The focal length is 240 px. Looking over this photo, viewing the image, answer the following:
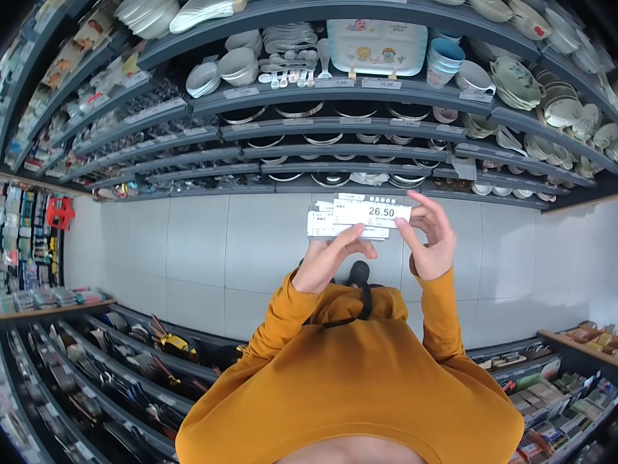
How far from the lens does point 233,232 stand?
163.2cm

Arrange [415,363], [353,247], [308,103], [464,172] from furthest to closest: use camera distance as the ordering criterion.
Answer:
[464,172] > [308,103] > [353,247] > [415,363]

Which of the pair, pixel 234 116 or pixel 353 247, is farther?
pixel 234 116

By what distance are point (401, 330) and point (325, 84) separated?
57.6cm

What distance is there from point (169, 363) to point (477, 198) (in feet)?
7.325

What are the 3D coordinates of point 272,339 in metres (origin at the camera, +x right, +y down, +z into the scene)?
(-0.062, 0.178, 0.362)

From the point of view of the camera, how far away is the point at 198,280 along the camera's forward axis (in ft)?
5.493

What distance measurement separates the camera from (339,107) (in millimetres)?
720

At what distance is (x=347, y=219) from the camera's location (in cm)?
29.5

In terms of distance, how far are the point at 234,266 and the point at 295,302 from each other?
138.2 centimetres

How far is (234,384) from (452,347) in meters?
0.354

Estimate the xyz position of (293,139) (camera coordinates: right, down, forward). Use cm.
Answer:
(-6.4, -37.3, 90.6)

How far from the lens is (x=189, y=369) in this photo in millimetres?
1162

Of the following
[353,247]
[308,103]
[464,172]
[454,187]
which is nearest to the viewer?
[353,247]

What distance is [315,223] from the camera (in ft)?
0.961

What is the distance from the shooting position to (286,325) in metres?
0.347

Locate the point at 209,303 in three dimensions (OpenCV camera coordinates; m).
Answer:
(-0.742, 0.531, 1.600)

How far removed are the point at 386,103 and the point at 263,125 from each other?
1.395ft

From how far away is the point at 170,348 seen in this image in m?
1.378

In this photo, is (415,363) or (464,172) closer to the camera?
(415,363)

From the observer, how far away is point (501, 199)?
1185 millimetres

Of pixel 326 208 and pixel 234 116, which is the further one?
pixel 234 116

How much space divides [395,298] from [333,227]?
1.348 feet
